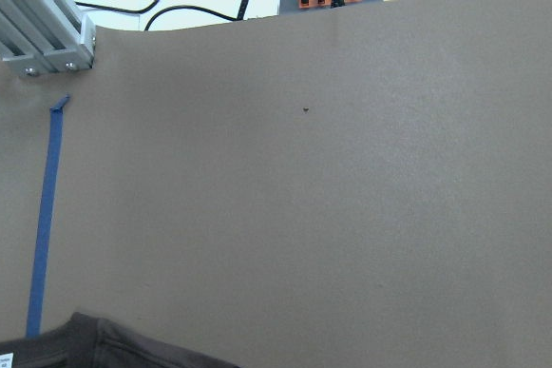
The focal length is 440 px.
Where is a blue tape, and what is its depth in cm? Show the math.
Position in the image: (46, 211)
Edges: (30, 336), (60, 100)
Size in pixels = sqrt((60 - 30)^2 + (336 - 100)^2) = 238 px
Actual size ≈ 17.3 cm
Distance = focal length * actual size / size in pixels = 440 * 17.3 / 238 = 32.0 cm
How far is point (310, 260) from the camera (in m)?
0.273
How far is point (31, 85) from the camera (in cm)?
34.1
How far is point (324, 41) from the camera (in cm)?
31.1
